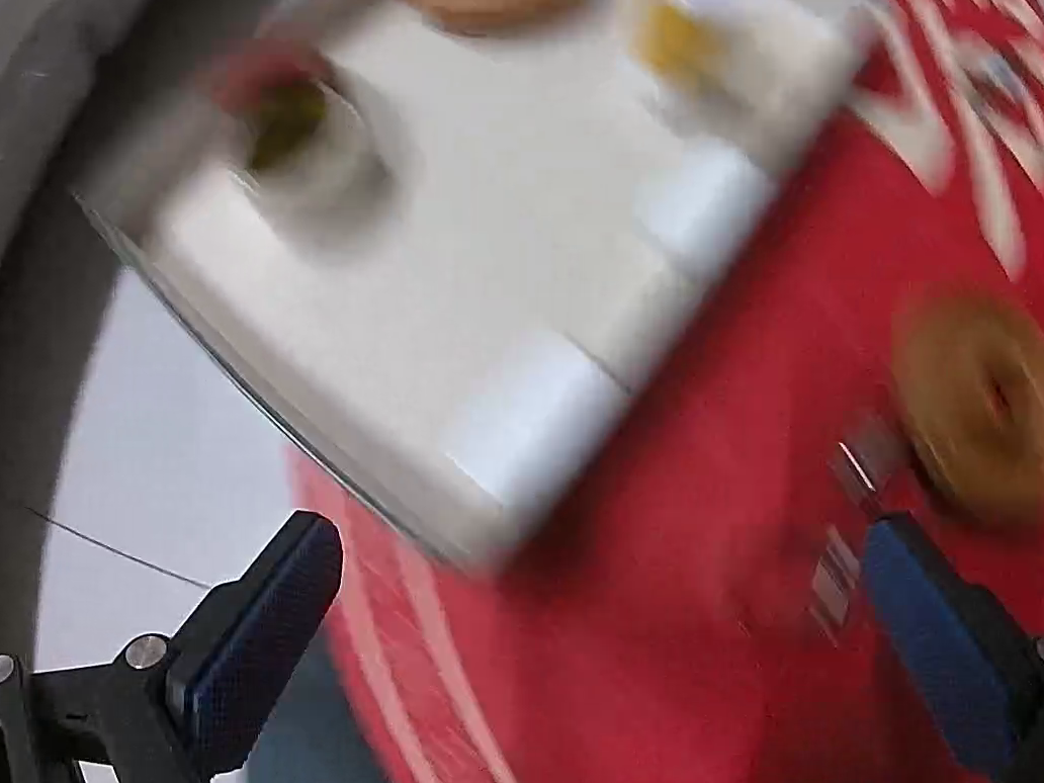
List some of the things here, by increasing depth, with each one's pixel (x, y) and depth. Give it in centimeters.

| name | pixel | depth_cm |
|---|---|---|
| white paper sheet | [549, 406] | 17.5 |
| white paper sheet | [700, 212] | 20.5 |

